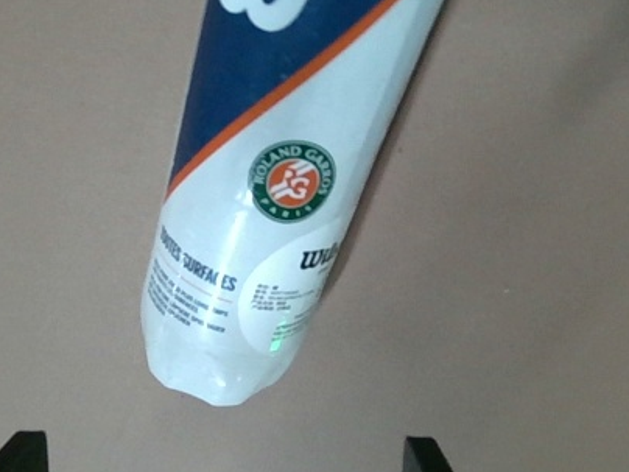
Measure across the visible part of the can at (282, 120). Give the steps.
Physical size ≈ 6.6 cm
Edge pixels: (191, 84), (374, 158)
Size in the image = √((374 - 191)² + (158 - 84)²) = 197 px
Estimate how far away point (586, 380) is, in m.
0.290
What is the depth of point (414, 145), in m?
0.252
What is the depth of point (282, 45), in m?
0.173
